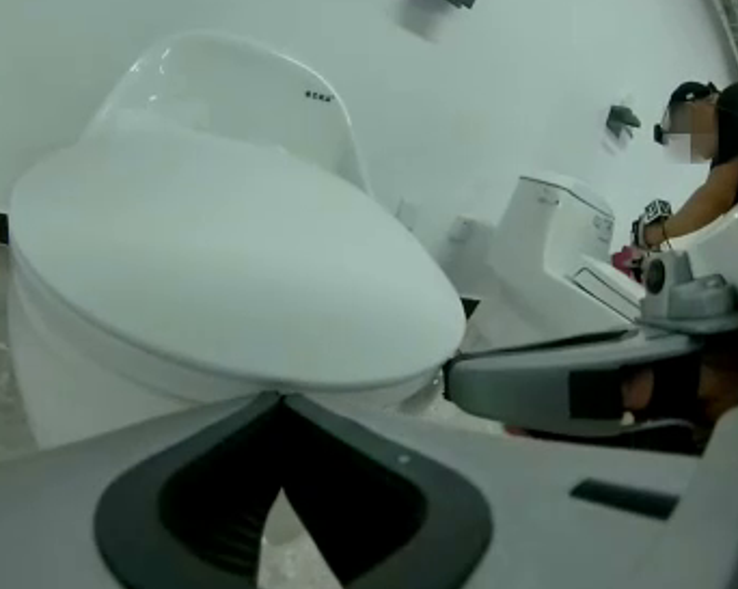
What's the depth to the spot at pixel (126, 85)? (in metres) 0.306 m
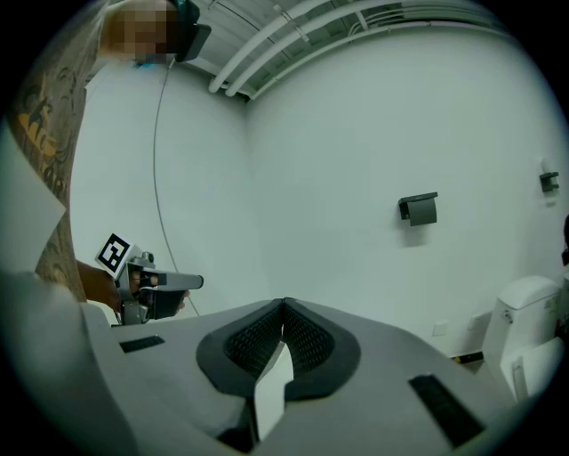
What's the depth to the spot at pixel (254, 238)? (in metres) 1.134 m
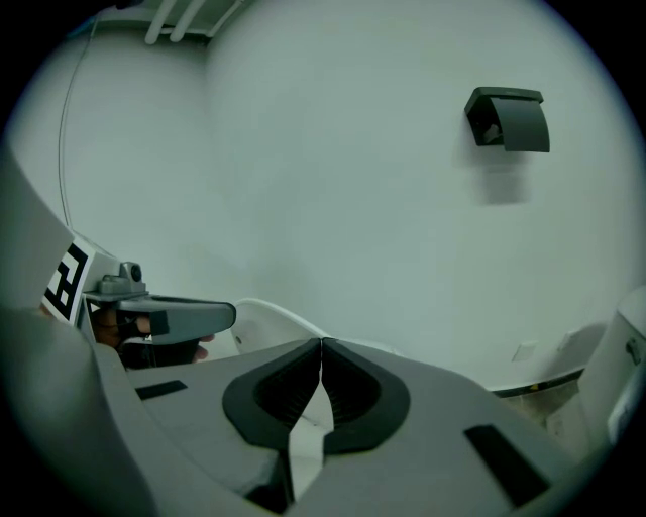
What's the depth to the spot at pixel (378, 238)? (in metres) 0.418 m
